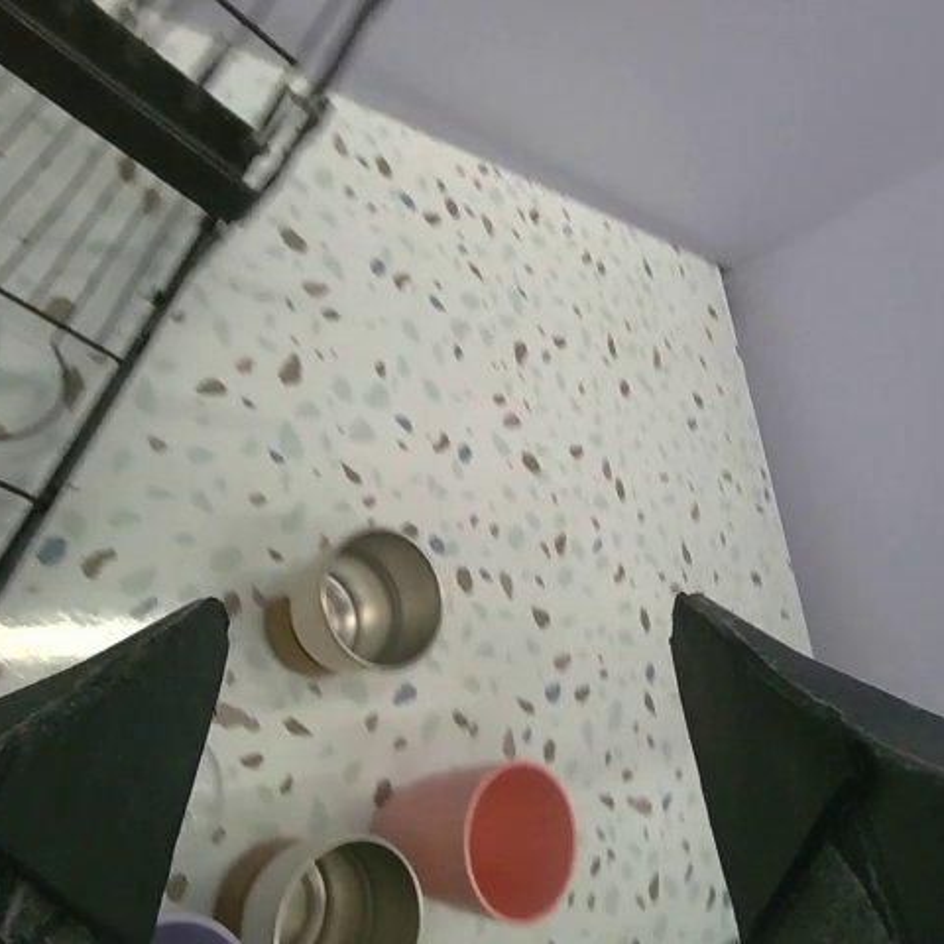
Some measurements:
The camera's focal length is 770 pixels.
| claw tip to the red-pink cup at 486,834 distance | 34.4 centimetres |
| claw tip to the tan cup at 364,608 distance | 33.4 centimetres |
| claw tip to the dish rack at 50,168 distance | 43.1 centimetres |
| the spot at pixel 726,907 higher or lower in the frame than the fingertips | lower |
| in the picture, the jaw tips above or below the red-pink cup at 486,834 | above |
